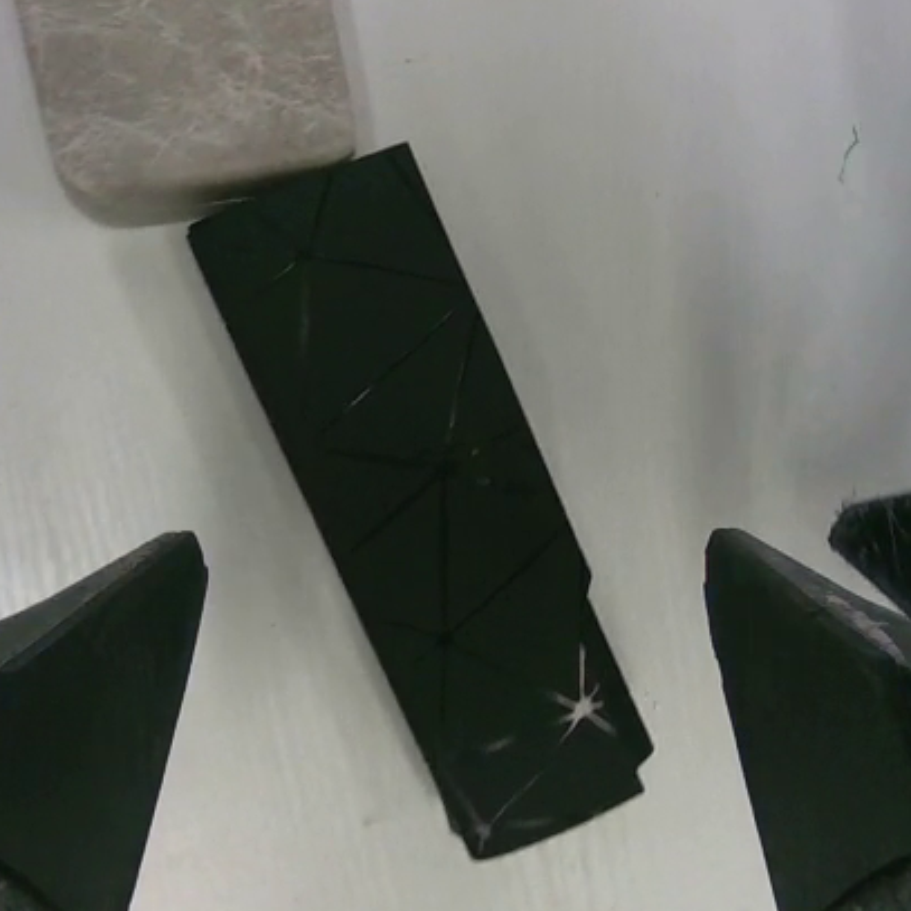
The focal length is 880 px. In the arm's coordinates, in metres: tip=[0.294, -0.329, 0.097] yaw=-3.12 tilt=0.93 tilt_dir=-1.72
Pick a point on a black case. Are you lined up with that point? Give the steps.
Black case: at (408, 511)
Spot straight below the gripper: (404, 530)
Error right in the image ≈ 0.001 m
Error up in the image ≈ 0.004 m
Image right, in the arm's axes = (cos(yaw), sin(yaw)) = (cos(-3.12), sin(-3.12)) = (-1.000, -0.022)
Image up, in the arm's axes = (-sin(yaw), cos(yaw)) = (0.022, -1.000)
Move = error right × image right + error up × image up = 0.001 × (-1.000, -0.022) + 0.004 × (0.022, -1.000) = (-0.001, -0.004) m
Goal = tip + move = (0.294, -0.329) + (-0.001, -0.004) = (0.293, -0.333) m
Length of the move = √((-0.001)² + (-0.004)²) = 0.004 m
Lined up (within 0.02 m)? 0.004 < 0.02, so yes
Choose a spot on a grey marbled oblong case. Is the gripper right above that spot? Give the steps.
Grey marbled oblong case: at (184, 63)
Spot straight below the gripper: (404, 530)
Error right in the image ≈ -0.048 m
Error up in the image ≈ 0.100 m
Image right, in the arm's axes = (cos(yaw), sin(yaw)) = (cos(-3.12), sin(-3.12)) = (-1.000, -0.022)
Image up, in the arm's axes = (-sin(yaw), cos(yaw)) = (0.022, -1.000)
Move = error right × image right + error up × image up = -0.048 × (-1.000, -0.022) + 0.100 × (0.022, -1.000) = (0.050, -0.099) m
Goal = tip + move = (0.294, -0.329) + (0.050, -0.099) = (0.344, -0.428) m
Length of the move = √(0.050² + (-0.099)²) = 0.111 m
Lined up (within 0.02 m)? 0.111 ≥ 0.02, so no
